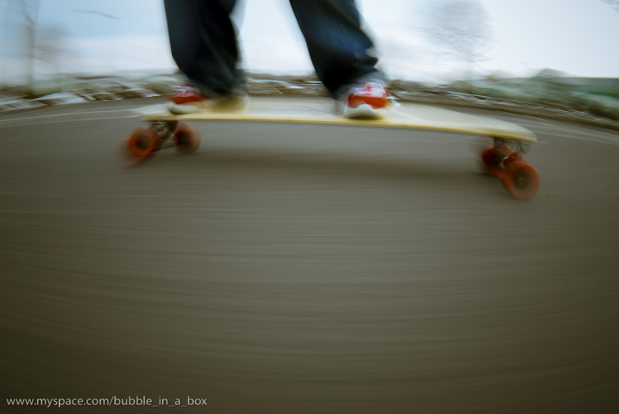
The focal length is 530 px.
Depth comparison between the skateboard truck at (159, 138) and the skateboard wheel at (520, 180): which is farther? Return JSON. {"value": "skateboard truck"}
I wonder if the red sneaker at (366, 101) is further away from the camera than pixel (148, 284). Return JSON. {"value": true}
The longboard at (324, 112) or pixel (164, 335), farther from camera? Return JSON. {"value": "longboard at (324, 112)"}
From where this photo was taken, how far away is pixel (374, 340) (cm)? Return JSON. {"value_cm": 68.9}
